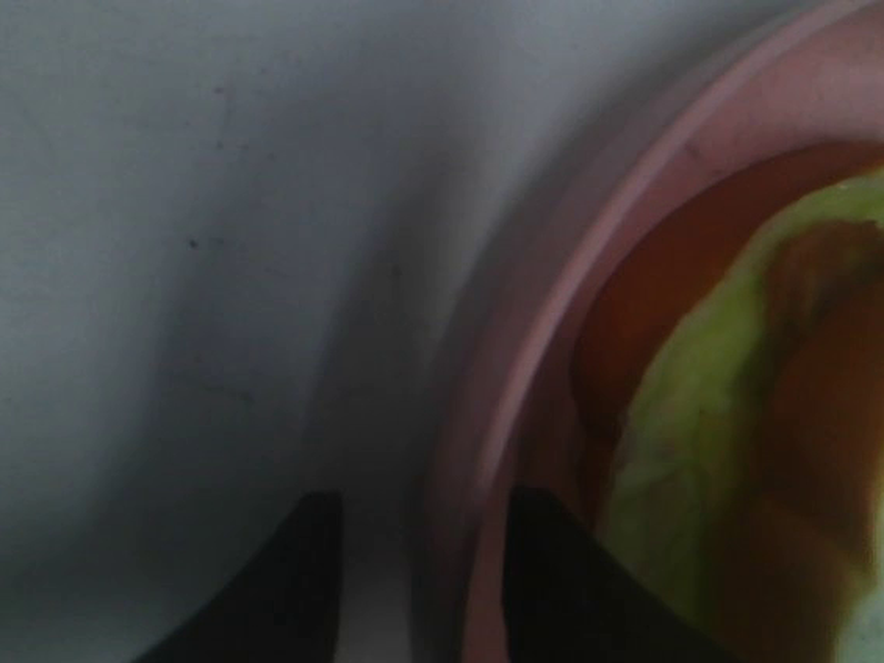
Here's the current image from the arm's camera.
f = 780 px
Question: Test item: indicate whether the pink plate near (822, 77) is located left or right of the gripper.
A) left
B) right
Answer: B

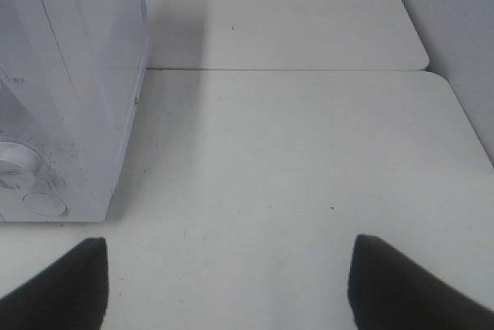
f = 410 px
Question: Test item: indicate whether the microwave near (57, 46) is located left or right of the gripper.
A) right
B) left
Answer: B

